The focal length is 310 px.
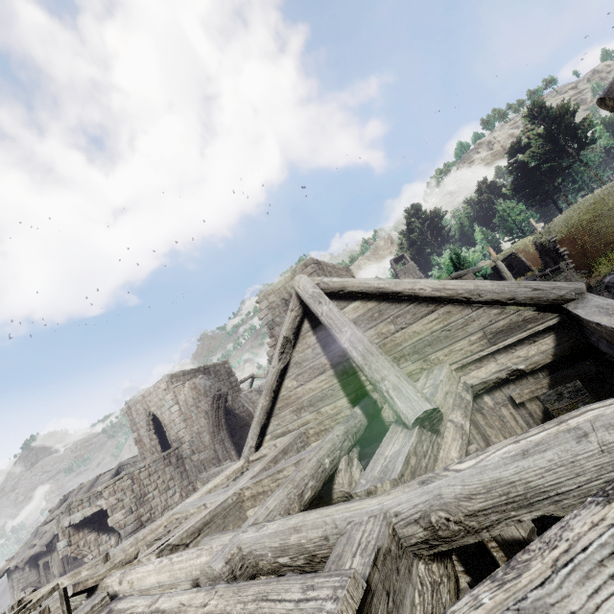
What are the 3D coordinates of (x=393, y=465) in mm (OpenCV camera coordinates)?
(798, 1460, 2822)

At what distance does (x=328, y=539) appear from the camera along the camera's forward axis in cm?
242

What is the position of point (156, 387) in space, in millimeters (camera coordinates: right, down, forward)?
(-10438, 5569, 21344)

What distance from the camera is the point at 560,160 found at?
3438cm

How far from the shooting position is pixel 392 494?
7.41 ft

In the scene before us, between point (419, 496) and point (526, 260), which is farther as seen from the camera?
point (526, 260)

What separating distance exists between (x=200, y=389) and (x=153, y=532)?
1432 centimetres

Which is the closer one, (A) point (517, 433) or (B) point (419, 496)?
(B) point (419, 496)

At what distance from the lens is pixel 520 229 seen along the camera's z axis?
49.2m

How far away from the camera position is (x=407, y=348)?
6.46m

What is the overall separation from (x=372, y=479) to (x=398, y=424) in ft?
3.65

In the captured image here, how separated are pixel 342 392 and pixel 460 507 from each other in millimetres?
5467

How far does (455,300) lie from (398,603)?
5059 mm

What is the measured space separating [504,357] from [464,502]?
4.62 metres

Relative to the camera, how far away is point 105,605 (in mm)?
3727

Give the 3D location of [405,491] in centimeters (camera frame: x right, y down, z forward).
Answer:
(70, 132, 219)

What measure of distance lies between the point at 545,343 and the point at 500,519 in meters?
4.65

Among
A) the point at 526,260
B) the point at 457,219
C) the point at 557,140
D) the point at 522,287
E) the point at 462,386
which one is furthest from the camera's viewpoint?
the point at 457,219

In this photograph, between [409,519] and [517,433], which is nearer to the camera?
[409,519]

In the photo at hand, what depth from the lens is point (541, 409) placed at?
5539 millimetres

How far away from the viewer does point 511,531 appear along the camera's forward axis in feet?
13.1

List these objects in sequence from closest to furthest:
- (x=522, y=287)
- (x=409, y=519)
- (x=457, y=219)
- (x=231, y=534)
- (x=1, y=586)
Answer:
(x=409, y=519), (x=231, y=534), (x=522, y=287), (x=457, y=219), (x=1, y=586)

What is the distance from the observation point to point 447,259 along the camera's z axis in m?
33.2
